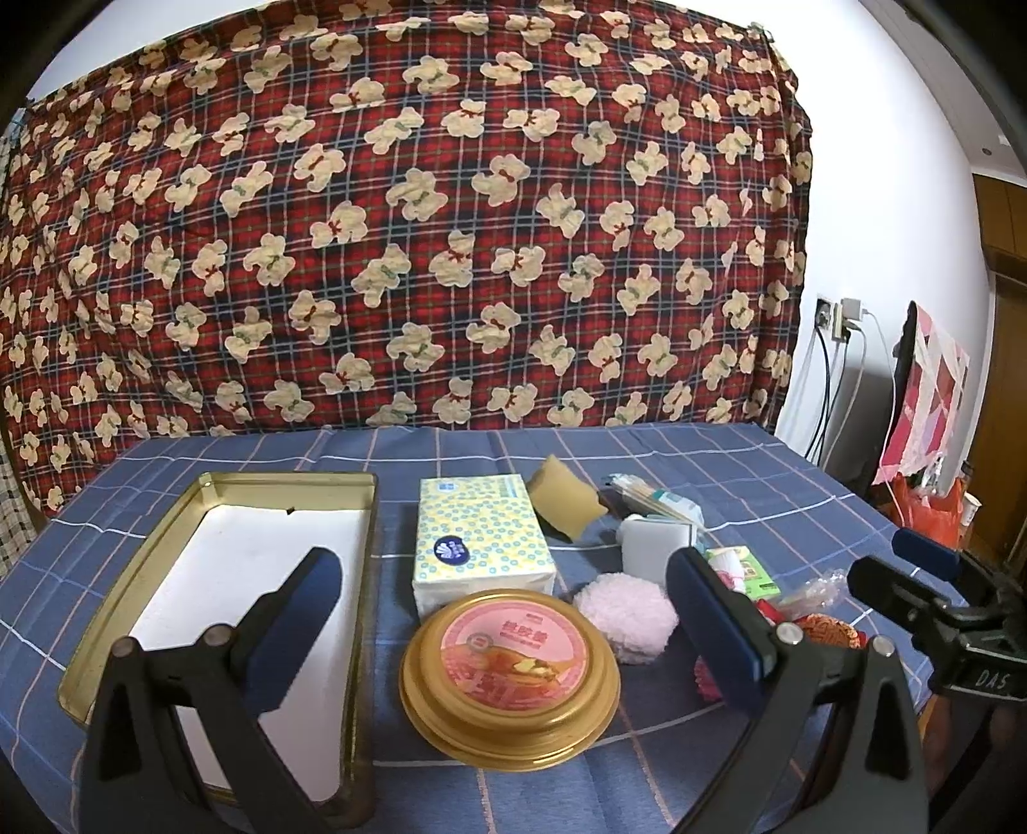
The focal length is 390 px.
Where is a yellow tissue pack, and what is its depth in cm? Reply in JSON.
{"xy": [481, 544], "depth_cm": 25.7}
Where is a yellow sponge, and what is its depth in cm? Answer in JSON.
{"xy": [565, 503], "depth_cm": 33.2}
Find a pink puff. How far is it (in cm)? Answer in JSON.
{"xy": [626, 617], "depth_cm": 22.1}
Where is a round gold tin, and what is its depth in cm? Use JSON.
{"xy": [510, 666], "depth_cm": 16.9}
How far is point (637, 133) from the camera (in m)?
0.430
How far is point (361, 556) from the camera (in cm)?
29.7
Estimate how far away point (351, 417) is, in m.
0.535
